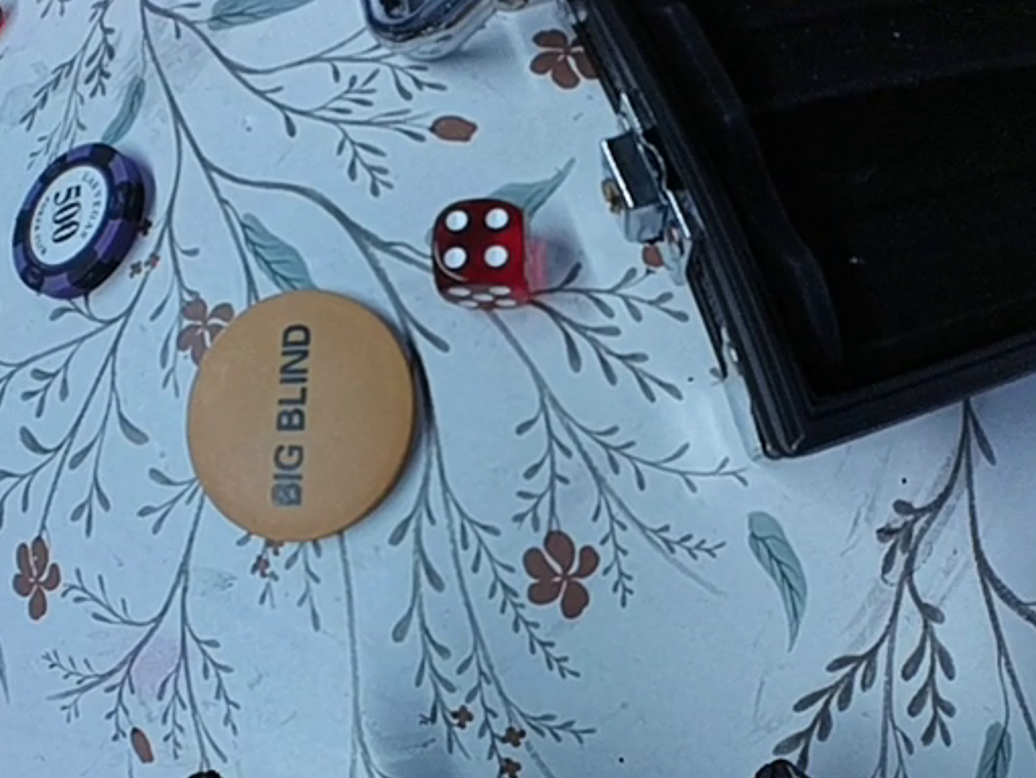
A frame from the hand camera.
Ignore everything else; how wide is the red die seen at (480, 236)? Tell me briefly.
The red die seen at (480, 236) measures 0.6 inches across.

Along the viewing direction, how far away is the red die seen at (480, 236)? Answer in a sentence.
From where the picture was taken, the red die seen at (480, 236) is about 4.4 inches away.

